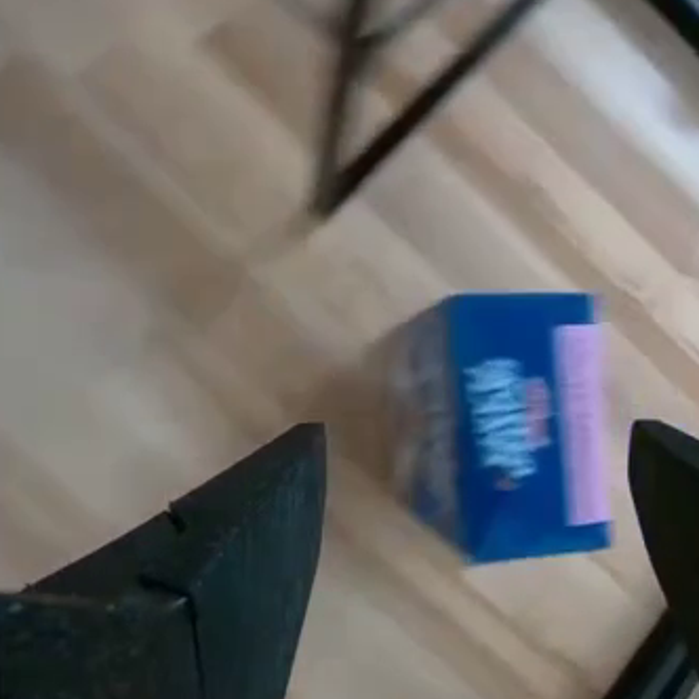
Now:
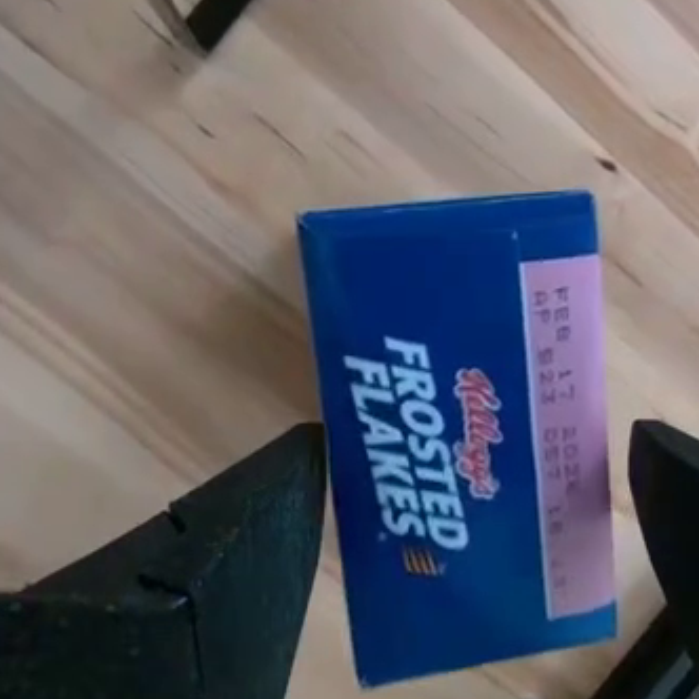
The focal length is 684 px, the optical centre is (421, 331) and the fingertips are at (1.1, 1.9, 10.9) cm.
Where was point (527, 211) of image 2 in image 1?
[557, 300]
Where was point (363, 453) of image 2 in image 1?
[468, 420]
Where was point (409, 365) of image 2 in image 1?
[498, 373]
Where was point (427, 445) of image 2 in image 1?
[506, 417]
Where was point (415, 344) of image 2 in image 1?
[503, 361]
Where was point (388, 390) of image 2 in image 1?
[486, 386]
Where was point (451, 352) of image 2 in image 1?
[523, 368]
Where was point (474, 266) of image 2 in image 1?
[530, 323]
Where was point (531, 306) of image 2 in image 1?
[561, 349]
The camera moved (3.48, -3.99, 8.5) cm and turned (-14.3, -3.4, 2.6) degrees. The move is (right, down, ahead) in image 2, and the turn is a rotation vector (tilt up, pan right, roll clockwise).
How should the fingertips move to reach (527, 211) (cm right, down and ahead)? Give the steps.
Match in image 1: (557, 300)
Lens distortion: small
Corrected for the turn = (557, 300) rotated by (14.3, 3.4, -2.6) degrees = (602, 114)
Parallax in y = 114 - 211 = -97 px
Pixels from centre = 114 - 331 = -217 px
Depth = (focal length × move down - pixels from centre × move ahead) / parallax = (684 × (-3.99) - (-217) × 8.5) / (-97) = (-2729.16 - (-1844.5)) / (-97) = -884.66 / (-97) = 9.1 cm
Right of the camera = (x - centre x) × depth / focal length = (527 - 421) × 9.1 / 684 = 1.4 cm
Down from the camera = (y - centre y) × depth / focal length = (211 - 331) × 9.1 / 684 = -1.6 cm
From the fingertips = (right, down, depth) - fingertips = (1.4, -1.6, 9.1) - (1.1, 1.9, 10.9) = (0.3, -3.5, -1.8) cm
Would closing now pinch that exact spot? no
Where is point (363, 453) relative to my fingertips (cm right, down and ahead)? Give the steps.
Match in image 1: (468, 420)
Lens distortion: small
Corrected for the turn = (468, 420) rotated by (14.3, 3.4, -2.6) degrees = (509, 245)
Parallax in y = 245 - 453 = -208 px
Pixels from centre = 245 - 331 = -86 px
Depth = (focal length × move down - pixels from centre × move ahead) / parallax = (684 × (-3.99) - (-86) × 8.5) / (-208) = (-2729.16 - (-731)) / (-208) = -1998.16 / (-208) = 9.6 cm
Right of the camera = (x - centre x) × depth / focal length = (363 - 421) × 9.6 / 684 = -0.8 cm
Down from the camera = (y - centre y) × depth / focal length = (453 - 331) × 9.6 / 684 = 1.7 cm
From the fingertips = (right, down, depth) - fingertips = (-0.8, 1.7, 9.6) - (1.1, 1.9, 10.9) = (-1.9, -0.2, -1.3) cm
Would closing now pinch that exact spot? yes
